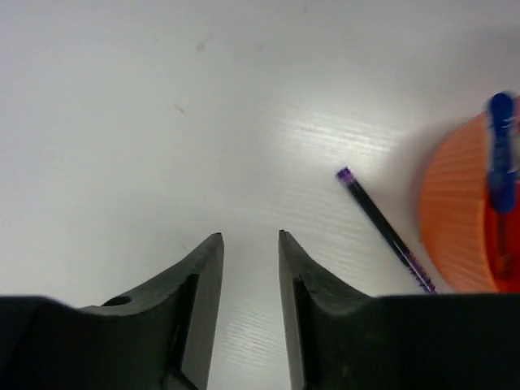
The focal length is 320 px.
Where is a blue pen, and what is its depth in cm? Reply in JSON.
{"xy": [500, 119], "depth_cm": 14.7}
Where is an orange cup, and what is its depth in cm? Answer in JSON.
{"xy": [457, 217], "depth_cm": 16.2}
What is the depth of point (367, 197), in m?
0.236
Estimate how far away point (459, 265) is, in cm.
17.4
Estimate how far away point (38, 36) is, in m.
0.252
